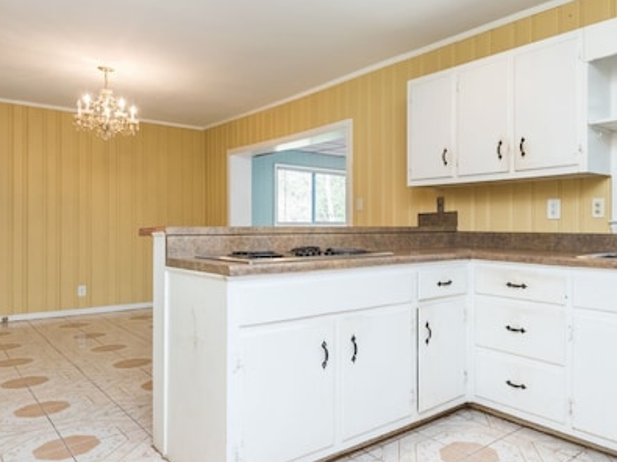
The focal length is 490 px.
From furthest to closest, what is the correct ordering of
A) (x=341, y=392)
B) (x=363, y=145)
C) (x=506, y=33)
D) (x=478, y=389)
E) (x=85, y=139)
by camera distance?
(x=85, y=139)
(x=363, y=145)
(x=506, y=33)
(x=478, y=389)
(x=341, y=392)

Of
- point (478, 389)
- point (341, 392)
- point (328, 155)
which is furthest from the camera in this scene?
point (328, 155)

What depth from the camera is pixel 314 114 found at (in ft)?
15.8

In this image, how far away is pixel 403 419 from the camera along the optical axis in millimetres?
2305

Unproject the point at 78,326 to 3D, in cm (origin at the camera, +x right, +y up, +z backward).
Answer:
(-226, -96, -536)

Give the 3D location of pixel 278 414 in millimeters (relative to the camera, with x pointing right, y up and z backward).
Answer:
(-104, -703, -1929)

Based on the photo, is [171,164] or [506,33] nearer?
[506,33]

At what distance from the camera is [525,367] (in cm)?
230

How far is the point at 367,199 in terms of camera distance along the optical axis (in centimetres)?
417

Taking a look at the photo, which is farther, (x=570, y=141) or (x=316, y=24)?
(x=316, y=24)

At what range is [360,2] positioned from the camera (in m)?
2.93

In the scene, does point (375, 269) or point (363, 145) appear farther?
point (363, 145)

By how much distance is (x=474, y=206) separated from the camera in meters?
3.24

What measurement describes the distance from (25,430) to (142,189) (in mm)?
4095

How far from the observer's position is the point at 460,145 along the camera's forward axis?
2.93 meters

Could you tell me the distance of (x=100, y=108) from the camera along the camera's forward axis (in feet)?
14.2

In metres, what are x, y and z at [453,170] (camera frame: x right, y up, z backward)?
(0.91, 0.38, -2.98)

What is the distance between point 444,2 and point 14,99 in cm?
473

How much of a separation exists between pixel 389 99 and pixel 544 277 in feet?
7.18

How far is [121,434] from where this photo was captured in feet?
8.49

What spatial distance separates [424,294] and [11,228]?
4.96 metres

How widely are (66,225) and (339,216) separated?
431cm

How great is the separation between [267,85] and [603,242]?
3343mm
